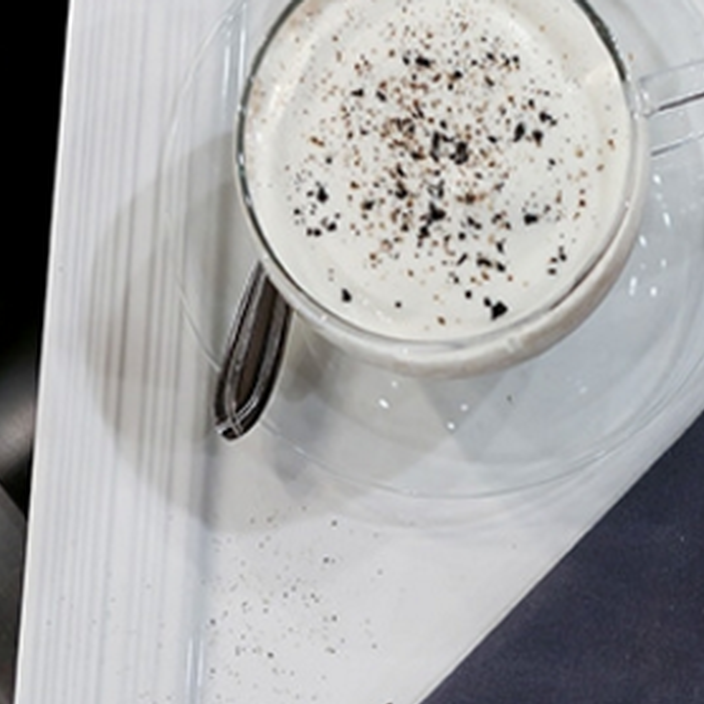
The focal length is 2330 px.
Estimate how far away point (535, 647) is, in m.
0.51
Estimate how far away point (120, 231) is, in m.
0.54
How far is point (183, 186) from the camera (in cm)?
52.7
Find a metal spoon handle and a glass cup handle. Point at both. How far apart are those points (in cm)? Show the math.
Metal spoon handle: pixel (251, 358), depth ≈ 51.3 cm
Glass cup handle: pixel (692, 100), depth ≈ 50.9 cm
Gap in the image plane ≈ 11.2 cm
Depth gap = 51.3 - 50.9 = 0.4 cm
Distance = sqrt(gap in the image plane^2 + depth gap^2) = sqrt(11.2^2 + 0.4^2) = 11.2 cm
